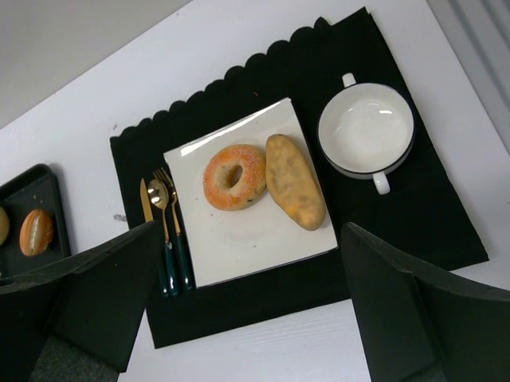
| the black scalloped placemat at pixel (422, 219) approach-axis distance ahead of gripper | 4.9 inches. |
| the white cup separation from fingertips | 11.3 inches. |
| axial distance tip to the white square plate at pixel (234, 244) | 5.5 inches. |
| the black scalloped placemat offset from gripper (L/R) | Right by 7.5 inches. |
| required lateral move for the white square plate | Left. |
